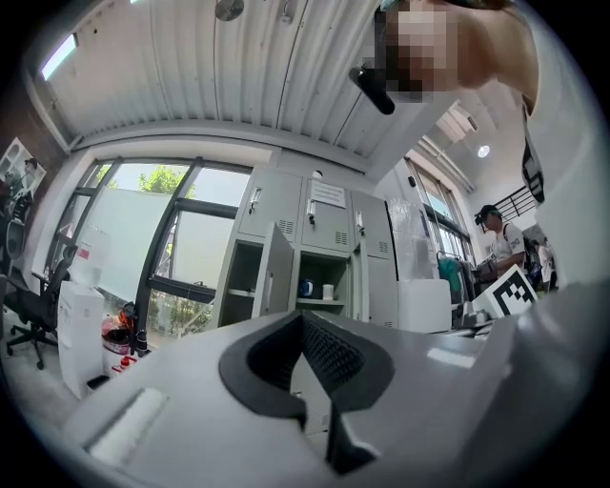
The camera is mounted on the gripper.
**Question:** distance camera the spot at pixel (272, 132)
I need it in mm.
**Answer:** About 1424 millimeters.

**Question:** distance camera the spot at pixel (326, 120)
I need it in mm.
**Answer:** About 1343 millimeters.

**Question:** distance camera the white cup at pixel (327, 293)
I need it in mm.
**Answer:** About 671 millimeters.

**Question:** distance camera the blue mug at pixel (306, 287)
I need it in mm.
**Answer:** About 654 millimeters.

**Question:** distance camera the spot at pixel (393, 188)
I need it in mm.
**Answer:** About 1912 millimeters.

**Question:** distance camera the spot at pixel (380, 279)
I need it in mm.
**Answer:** About 698 millimeters.

